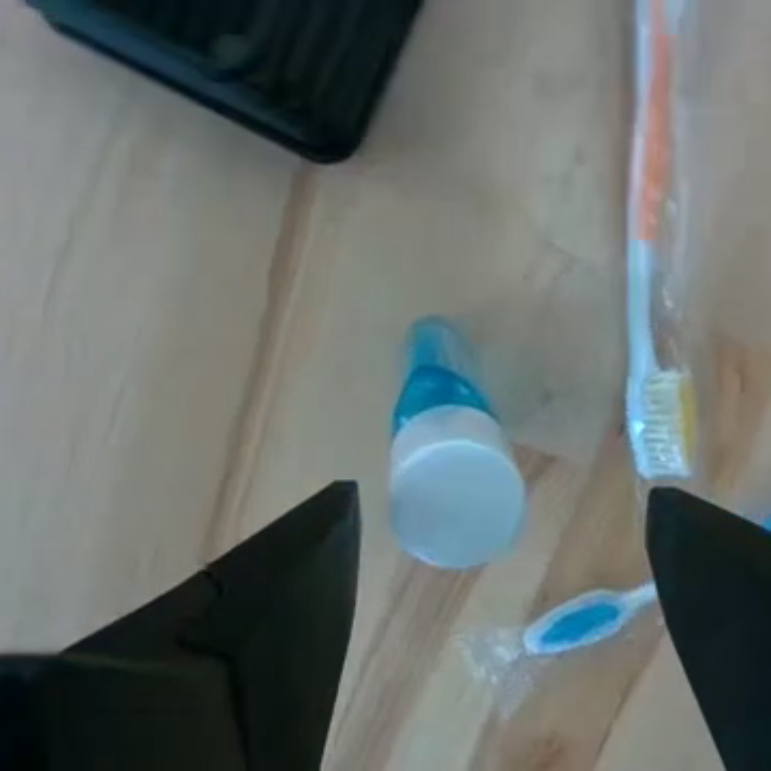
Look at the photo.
For pointing at the white cap near [442, 446], the required shift in the wrist image is up.
Relative to the end effector, the white cap near [442, 446] falls on the left.
